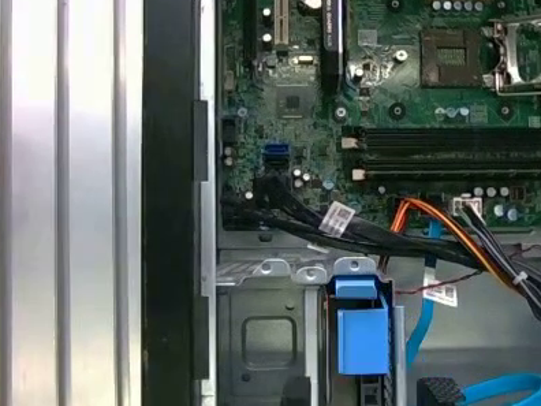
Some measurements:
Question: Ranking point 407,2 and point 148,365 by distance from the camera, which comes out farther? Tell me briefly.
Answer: Between point 407,2 and point 148,365, the more distant from the lens is point 407,2.

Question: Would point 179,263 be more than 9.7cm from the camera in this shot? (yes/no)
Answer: Yes.

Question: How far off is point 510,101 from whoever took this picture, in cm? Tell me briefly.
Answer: The distance from the camera to point 510,101 is 35.8cm.

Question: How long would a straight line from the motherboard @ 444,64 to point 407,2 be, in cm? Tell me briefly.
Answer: The real-world distance between the motherboard @ 444,64 and point 407,2 is approximately 5.1cm.

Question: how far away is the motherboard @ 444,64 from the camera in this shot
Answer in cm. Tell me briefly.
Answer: The motherboard @ 444,64 appears at a camera distance of 36.1cm.

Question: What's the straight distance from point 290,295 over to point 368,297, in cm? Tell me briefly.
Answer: Straight-line distance, point 290,295 to point 368,297: 16.5cm.

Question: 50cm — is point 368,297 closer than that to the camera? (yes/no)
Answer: Yes.

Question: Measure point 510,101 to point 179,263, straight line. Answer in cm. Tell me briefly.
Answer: The 3D distance between point 510,101 and point 179,263 comes to 26.5cm.

